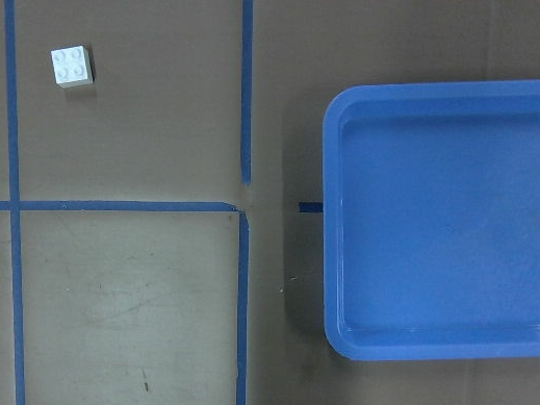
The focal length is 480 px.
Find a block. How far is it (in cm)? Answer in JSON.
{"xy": [72, 70], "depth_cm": 48.2}
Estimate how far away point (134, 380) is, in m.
0.522
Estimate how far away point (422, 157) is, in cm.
48.4
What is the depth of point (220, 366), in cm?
51.7
